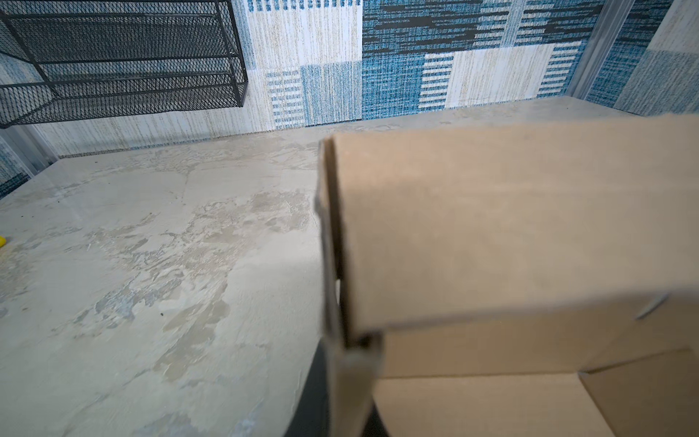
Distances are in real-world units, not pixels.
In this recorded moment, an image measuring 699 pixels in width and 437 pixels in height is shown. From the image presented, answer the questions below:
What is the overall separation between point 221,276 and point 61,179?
0.380 metres

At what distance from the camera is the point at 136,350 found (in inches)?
6.94

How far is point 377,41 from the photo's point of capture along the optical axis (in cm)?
48.4

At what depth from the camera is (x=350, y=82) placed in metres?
0.512

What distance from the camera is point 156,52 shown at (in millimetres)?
405

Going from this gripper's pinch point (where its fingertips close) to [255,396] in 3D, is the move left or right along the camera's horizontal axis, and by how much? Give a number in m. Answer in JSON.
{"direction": "left", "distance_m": 0.051}

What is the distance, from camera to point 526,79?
1.934 feet

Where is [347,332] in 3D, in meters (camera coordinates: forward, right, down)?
(0.061, 0.002, 0.028)

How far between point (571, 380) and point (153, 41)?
618 millimetres

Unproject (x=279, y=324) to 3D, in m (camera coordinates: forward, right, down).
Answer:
(0.186, -0.045, 0.080)

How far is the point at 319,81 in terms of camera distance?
0.497m

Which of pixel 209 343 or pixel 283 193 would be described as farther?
pixel 283 193

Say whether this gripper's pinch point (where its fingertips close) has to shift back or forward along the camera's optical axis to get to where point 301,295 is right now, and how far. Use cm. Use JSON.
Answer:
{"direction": "forward", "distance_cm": 11.0}

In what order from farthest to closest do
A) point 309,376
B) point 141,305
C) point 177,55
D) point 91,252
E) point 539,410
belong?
1. point 177,55
2. point 91,252
3. point 141,305
4. point 539,410
5. point 309,376

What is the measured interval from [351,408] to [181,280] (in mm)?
218

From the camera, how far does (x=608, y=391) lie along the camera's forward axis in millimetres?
131

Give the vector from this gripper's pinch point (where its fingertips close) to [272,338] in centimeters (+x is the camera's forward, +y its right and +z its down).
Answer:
(8.3, -4.8, 3.6)

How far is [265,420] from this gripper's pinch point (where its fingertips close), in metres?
0.090

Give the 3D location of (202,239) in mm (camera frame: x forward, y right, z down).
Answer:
(263, -146, 28)

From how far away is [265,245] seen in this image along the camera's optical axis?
25.2cm

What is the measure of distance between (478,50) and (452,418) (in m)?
0.640

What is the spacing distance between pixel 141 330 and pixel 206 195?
0.178 metres

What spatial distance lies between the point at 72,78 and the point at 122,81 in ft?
0.231

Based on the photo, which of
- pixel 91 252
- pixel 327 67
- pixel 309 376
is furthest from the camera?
pixel 327 67

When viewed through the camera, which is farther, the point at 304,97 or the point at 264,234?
the point at 304,97

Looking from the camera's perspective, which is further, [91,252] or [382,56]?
[382,56]

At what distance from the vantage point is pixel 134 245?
0.260m
